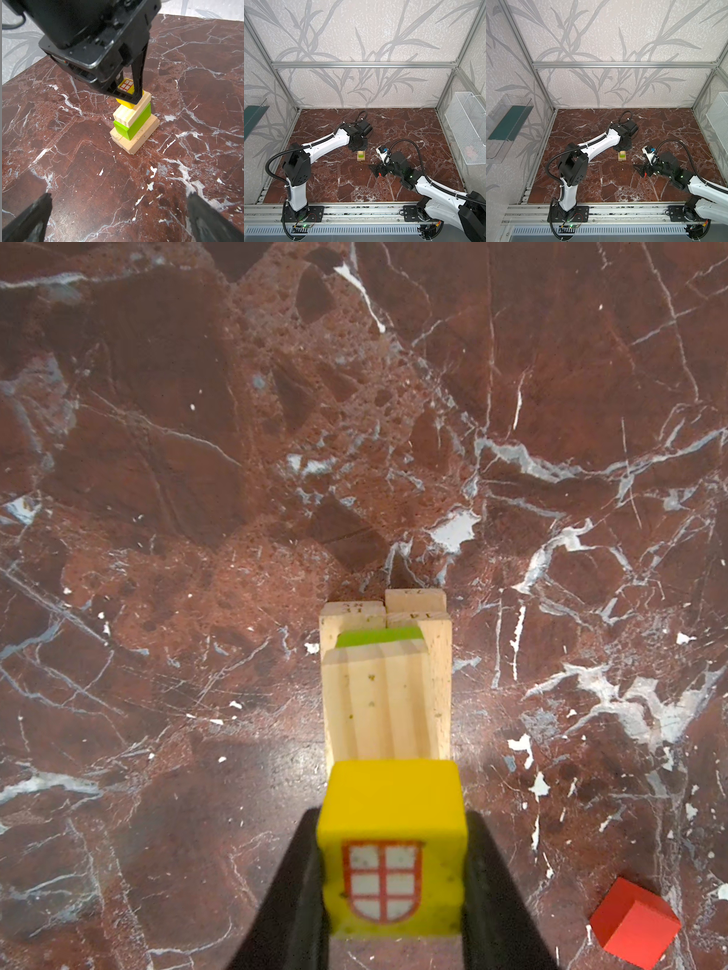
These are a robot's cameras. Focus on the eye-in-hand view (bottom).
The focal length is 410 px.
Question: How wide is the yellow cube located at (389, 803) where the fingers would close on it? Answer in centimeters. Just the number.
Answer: 2.8

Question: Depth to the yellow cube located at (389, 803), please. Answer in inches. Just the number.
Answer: 3.3

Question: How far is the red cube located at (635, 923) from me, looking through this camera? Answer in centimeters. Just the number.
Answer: 20.3

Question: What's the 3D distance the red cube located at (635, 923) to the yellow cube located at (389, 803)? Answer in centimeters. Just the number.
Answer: 20.1

